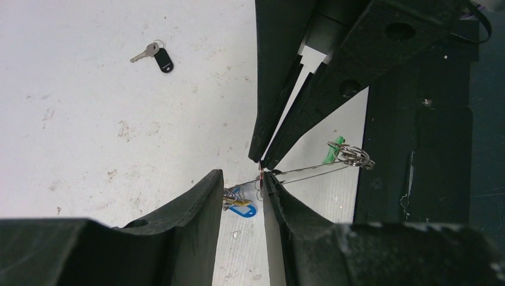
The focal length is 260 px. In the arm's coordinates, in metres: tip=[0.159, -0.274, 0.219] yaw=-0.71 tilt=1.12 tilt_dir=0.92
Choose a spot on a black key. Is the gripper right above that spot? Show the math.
Black key: at (160, 58)
Where the gripper would land: (266, 194)
Gap right in the image ≈ -0.169 m
Gap up in the image ≈ 0.215 m
Image right, in the arm's axes = (cos(yaw), sin(yaw)) = (cos(-0.71), sin(-0.71)) = (0.758, -0.652)
Image up, in the arm's axes = (-sin(yaw), cos(yaw)) = (0.652, 0.758)
Move = gap right × image right + gap up × image up = -0.169 × (0.758, -0.652) + 0.215 × (0.652, 0.758) = (0.012, 0.273) m
Goal = tip + move = (0.159, -0.274) + (0.012, 0.273) = (0.171, -0.001) m
Length of the move = √(0.012² + 0.273²) = 0.273 m
Lined up (within 0.02 m)? 0.273 ≥ 0.02, so no
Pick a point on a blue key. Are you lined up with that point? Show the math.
Blue key: at (243, 210)
Where the gripper would land: (266, 194)
Gap right in the image ≈ -0.031 m
Gap up in the image ≈ -0.022 m
Image right, in the arm's axes = (cos(yaw), sin(yaw)) = (cos(-0.71), sin(-0.71)) = (0.758, -0.652)
Image up, in the arm's axes = (-sin(yaw), cos(yaw)) = (0.652, 0.758)
Move = gap right × image right + gap up × image up = -0.031 × (0.758, -0.652) + (-0.022) × (0.652, 0.758) = (-0.038, 0.004) m
Goal = tip + move = (0.159, -0.274) + (-0.038, 0.004) = (0.121, -0.270) m
Length of the move = √((-0.038)² + 0.004²) = 0.038 m
Lined up (within 0.02 m)? 0.038 ≥ 0.02, so no
